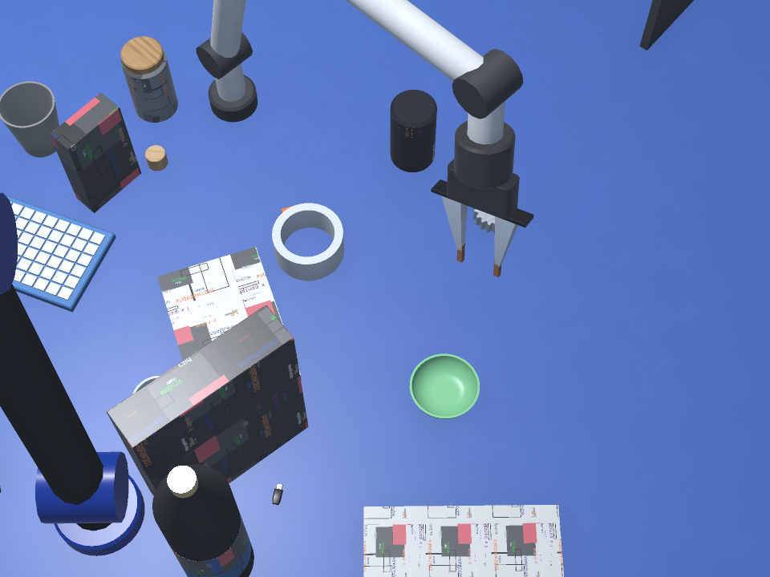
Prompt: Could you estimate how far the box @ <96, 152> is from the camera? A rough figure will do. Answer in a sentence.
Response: I'd say 168 cm.

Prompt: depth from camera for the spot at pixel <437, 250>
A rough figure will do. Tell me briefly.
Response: About 174 cm.

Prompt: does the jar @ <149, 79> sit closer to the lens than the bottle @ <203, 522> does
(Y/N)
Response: N.

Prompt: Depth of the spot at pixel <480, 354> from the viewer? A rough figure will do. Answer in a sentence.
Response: I'd say 166 cm.

